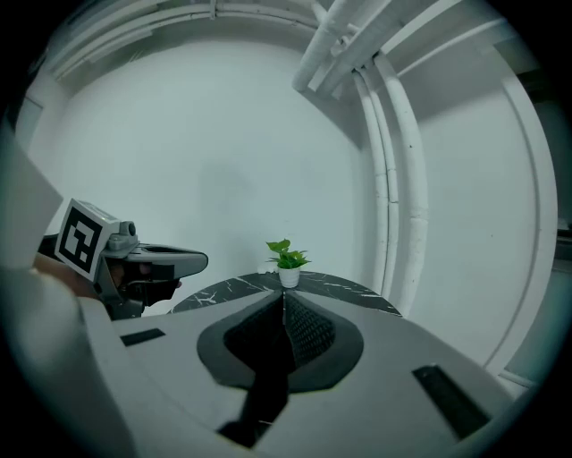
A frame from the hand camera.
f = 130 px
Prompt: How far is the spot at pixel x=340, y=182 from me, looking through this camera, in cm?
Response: Around 86.0 cm

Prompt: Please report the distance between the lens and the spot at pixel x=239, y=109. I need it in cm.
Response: Around 63.9 cm

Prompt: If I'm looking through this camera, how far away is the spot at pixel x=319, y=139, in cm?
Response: Around 79.6 cm

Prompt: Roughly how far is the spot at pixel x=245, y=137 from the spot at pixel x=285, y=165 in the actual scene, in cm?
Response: Around 28.7 cm

